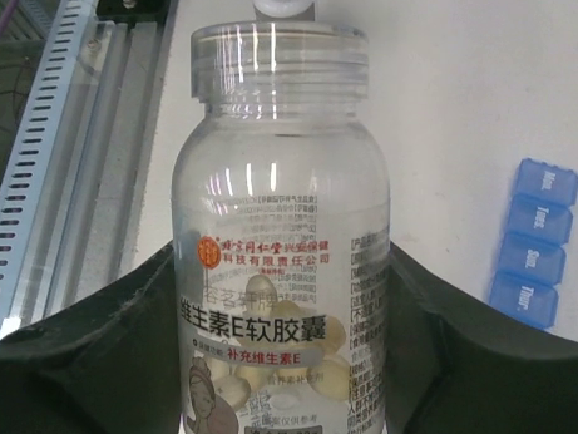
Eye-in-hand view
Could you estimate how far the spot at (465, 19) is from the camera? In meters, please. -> 0.417
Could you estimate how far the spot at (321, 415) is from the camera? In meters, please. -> 0.101
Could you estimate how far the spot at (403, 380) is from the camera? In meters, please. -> 0.107
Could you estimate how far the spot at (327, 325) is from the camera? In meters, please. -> 0.098
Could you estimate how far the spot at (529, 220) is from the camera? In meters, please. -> 0.323
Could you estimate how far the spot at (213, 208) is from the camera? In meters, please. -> 0.096
